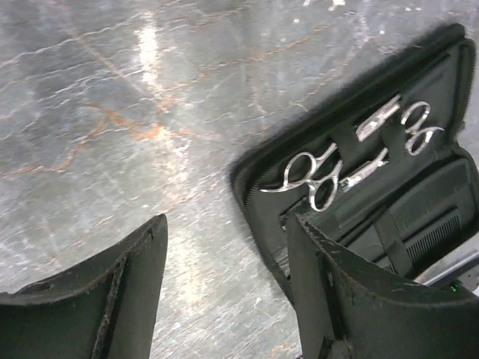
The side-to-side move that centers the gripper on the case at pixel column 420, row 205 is 176 mm to the right.
